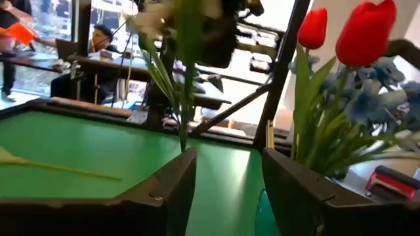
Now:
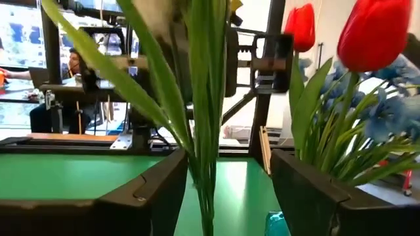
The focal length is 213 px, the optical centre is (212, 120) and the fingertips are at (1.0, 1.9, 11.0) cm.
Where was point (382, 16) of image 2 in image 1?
[371, 23]
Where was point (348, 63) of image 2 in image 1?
[342, 59]
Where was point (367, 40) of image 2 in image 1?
[358, 41]
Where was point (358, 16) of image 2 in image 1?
[352, 21]
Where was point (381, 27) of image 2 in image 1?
[369, 31]
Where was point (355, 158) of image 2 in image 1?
[345, 143]
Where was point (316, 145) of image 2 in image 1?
[313, 134]
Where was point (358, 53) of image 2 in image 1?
[351, 52]
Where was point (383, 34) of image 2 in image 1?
[370, 37]
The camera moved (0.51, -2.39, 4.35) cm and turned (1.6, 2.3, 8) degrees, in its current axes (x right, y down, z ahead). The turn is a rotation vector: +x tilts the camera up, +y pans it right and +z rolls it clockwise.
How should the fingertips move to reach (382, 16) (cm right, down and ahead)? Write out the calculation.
Same point in image 1: (371, 23)
Lens distortion: small
Corrected for the turn = (371, 23) rotated by (-1.6, -2.3, -8) degrees = (342, 13)
Shift in x = 342 − 382 = -40 px
Pixels from centre = 342 − 212 = 130 px
Depth = (focal length × move right − pixels from centre × move ahead) ÷ shift = (213 × 0.51 − 130 × 4.35) ÷ (-40) = (108.63 − 565.5) ÷ (-40) = -456.87 ÷ (-40) = 11.4 cm
Right of the camera ≈ 9.2 cm
Down from the camera ≈ -5.7 cm
From the fingertips = (right, down, depth) − fingertips = (9.2, -5.7, 11.4) − (1.0, 1.9, 11.0) = (8.2, -7.6, 0.4) cm
If I closed now, would that point be between the fingertips? no
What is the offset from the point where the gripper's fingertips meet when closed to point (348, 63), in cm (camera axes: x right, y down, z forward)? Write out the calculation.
Same point in image 1: (342, 59)
Lens distortion: small
Corrected for the turn = (342, 59) rotated by (-1.6, -2.3, -8) degrees = (321, 50)
Shift in x = 321 − 348 = -27 px
Pixels from centre = 321 − 212 = 109 px
Depth = (focal length × move right − pixels from centre × move ahead) ÷ shift = (213 × 0.51 − 109 × 4.35) ÷ (-27) = (108.63 − 474.15) ÷ (-27) = -365.52 ÷ (-27) = 13.5 cm
Right of the camera = (x − centre x) × depth ÷ focal length = (348 − 212) × 13.5 ÷ 213 = 8.6 cm
Down from the camera = (y − centre y) × depth ÷ focal length = (63 − 120) × 13.5 ÷ 213 = -3.6 cm
From the fingertips = (right, down, depth) − fingertips = (8.6, -3.6, 13.5) − (1.0, 1.9, 11.0) = (7.6, -5.5, 2.5) cm
If I closed now, would that point be between the fingertips? no
